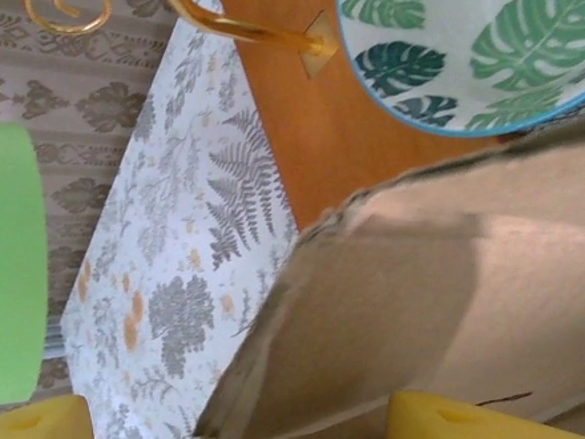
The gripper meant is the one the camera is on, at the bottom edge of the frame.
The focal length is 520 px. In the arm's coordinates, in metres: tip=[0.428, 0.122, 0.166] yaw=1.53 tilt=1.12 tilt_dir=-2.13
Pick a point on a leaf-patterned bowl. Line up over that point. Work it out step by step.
Leaf-patterned bowl: at (489, 13)
Where the gripper would land: (239, 418)
Error right in the image ≈ -0.038 m (measured in the arm's xy plane; from this camera angle, the point appears right of the landing spot)
Error up in the image ≈ 0.115 m
Image right, in the arm's axes = (cos(yaw), sin(yaw)) = (cos(1.53), sin(1.53)) = (0.041, 0.999)
Image up, in the arm's axes = (-sin(yaw), cos(yaw)) = (-0.999, 0.041)
Move = error right × image right + error up × image up = -0.038 × (0.041, 0.999) + 0.115 × (-0.999, 0.041) = (-0.116, -0.033) m
Target = tip + move = (0.428, 0.122) + (-0.116, -0.033) = (0.312, 0.089) m
Length of the move = √((-0.116)² + (-0.033)²) = 0.121 m
Lined up before the move (within 0.02 m)? 0.121 ≥ 0.02, so no
